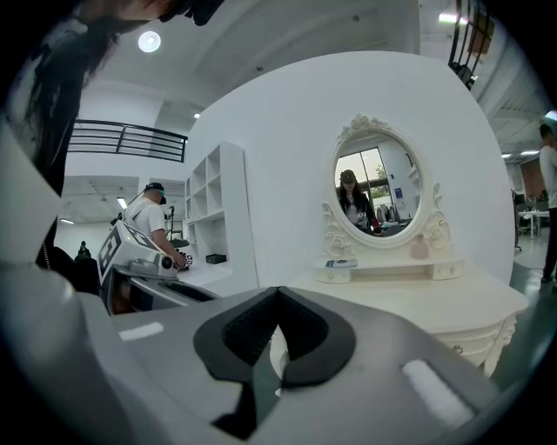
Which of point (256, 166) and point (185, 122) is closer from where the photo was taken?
point (256, 166)

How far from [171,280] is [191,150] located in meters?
3.17

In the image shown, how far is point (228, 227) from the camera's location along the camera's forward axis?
37.87 inches

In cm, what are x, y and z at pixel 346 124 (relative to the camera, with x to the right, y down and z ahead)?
(37.6, -53.9, 58.3)

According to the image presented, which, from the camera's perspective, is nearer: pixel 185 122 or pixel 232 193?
pixel 232 193

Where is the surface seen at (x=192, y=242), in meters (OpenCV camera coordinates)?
(-1.087, 0.255, 1.482)

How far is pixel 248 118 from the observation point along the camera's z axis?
3.742 ft

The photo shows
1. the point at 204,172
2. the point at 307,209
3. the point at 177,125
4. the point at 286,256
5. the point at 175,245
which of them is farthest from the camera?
the point at 177,125

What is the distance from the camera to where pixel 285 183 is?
908 millimetres

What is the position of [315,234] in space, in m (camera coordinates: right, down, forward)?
(0.225, 0.076, 0.789)

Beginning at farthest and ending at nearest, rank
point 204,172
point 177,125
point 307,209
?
point 177,125 → point 204,172 → point 307,209

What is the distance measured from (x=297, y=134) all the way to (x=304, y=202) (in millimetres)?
490

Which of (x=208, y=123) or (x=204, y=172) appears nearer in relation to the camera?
(x=204, y=172)

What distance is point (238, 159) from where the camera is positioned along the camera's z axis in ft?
3.67

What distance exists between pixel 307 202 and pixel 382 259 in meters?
0.53

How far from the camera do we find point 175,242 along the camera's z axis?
164.6 centimetres

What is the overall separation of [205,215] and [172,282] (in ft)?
3.82

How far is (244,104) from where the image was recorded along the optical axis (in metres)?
1.18

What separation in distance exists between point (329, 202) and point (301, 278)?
1.504 feet

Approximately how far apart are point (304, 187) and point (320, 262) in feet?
1.54

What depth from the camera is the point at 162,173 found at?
2127 mm

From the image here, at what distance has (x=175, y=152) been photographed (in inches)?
98.48

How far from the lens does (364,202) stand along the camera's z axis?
62.0 cm
